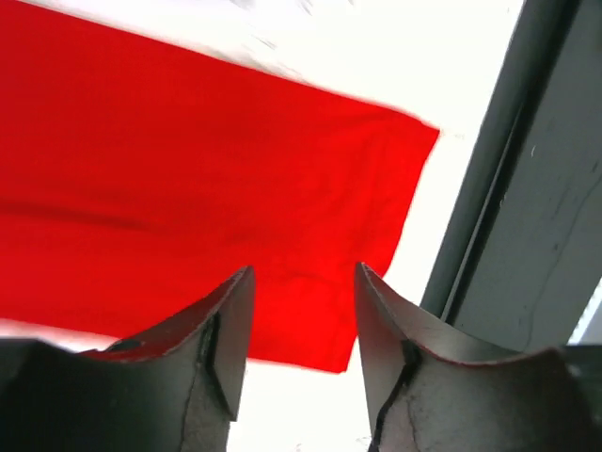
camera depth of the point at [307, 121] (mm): 273
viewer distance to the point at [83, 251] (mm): 290
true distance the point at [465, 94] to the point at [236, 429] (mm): 368
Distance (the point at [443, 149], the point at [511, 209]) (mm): 79
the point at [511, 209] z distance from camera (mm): 304
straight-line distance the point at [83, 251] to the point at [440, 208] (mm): 290
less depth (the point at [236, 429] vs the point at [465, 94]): point at [465, 94]
